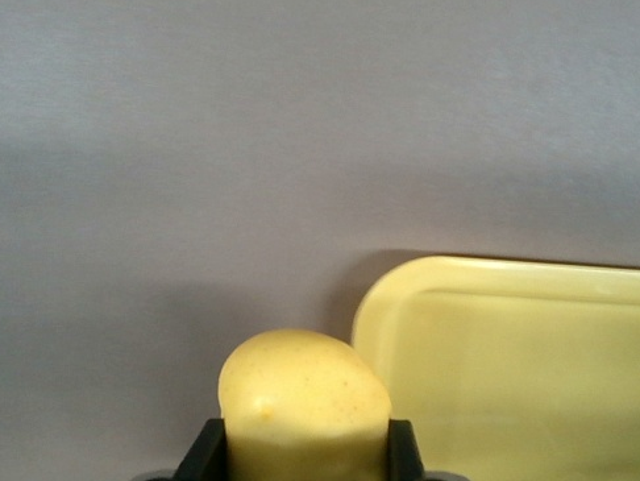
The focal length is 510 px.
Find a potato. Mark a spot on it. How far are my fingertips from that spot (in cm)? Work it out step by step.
Where the fingertips would meet: pixel (309, 468), depth ≈ 16.4 cm
Potato: pixel (304, 435), depth ≈ 13.1 cm
Forward = object depth - fingertip depth = 13.1 - 16.4 = -3.3 cm
Right of the fingertips ≈ 0.1 cm
Down from the fingertips ≈ -2.1 cm
Distance = √(forward² + right² + down²) = √((-3.3)² + 0.1² + (-2.1)²) = 3.9 cm
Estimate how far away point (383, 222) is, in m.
0.241
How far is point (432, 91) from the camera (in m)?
0.227
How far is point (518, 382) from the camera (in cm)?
26.1
